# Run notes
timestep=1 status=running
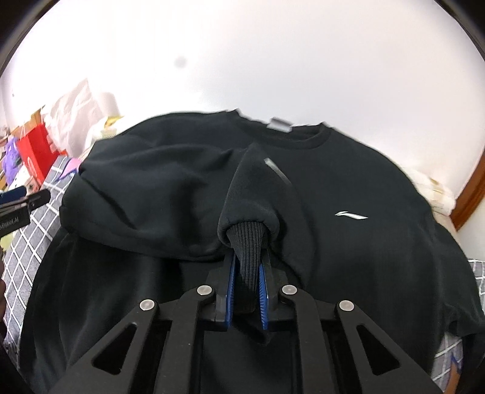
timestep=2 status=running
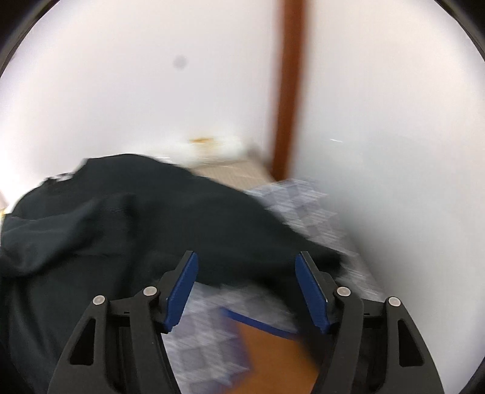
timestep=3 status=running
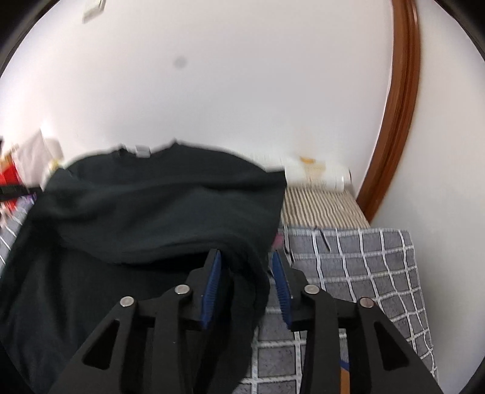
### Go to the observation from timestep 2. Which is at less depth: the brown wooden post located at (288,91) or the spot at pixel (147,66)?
the spot at pixel (147,66)

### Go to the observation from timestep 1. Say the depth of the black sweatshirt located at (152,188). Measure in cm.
about 16.8 cm

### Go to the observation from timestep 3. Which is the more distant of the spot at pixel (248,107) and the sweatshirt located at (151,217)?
the spot at pixel (248,107)

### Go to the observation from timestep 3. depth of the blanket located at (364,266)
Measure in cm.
about 22.0 cm

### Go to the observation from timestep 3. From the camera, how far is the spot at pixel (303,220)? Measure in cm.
about 29.9 cm

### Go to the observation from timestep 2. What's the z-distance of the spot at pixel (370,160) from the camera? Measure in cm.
about 24.4 cm

